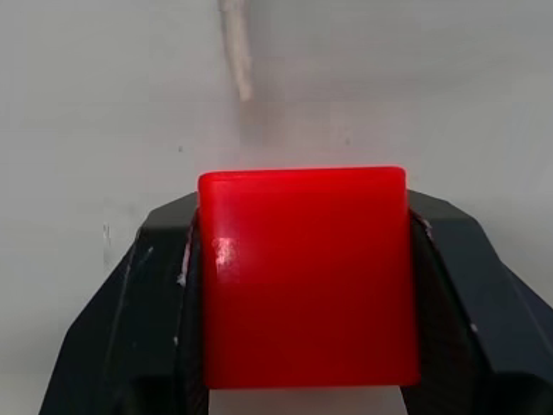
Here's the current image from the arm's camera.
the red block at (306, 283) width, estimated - 2.8 cm
